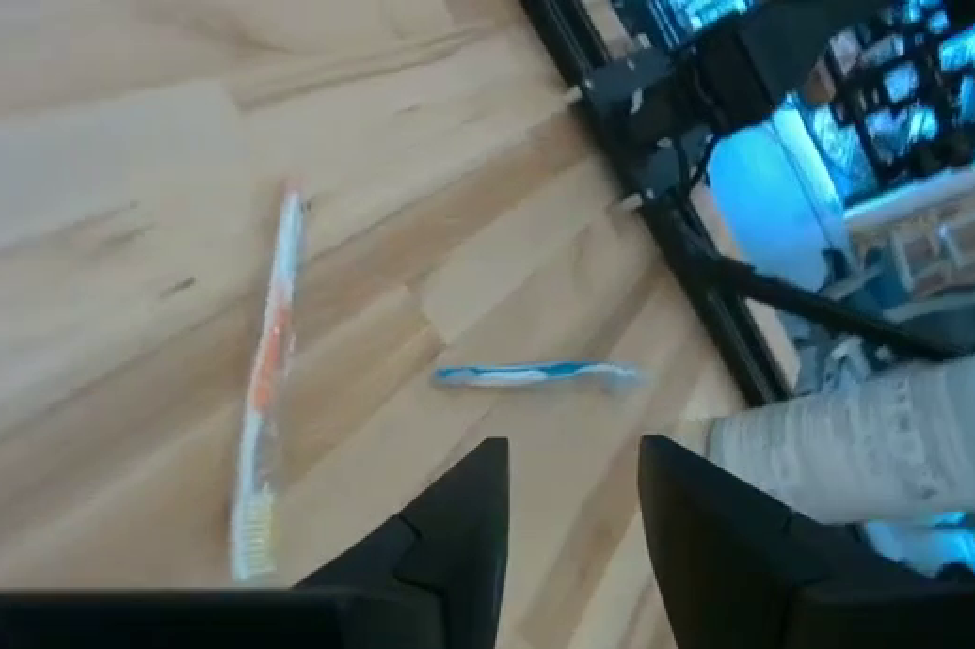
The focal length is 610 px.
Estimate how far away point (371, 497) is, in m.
0.285
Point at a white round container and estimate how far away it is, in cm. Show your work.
Position in the image: (870, 446)
Edge pixels: (848, 388), (868, 519)
Apparent span = √((868 - 848)² + (519 - 388)²) = 133 px
Physical span ≈ 9.8 cm
Distance from the camera = focal length · physical span / apparent span = 610 · 9.8 / 133 = 44.9 cm
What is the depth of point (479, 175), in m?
0.411
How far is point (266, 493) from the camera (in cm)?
23.9
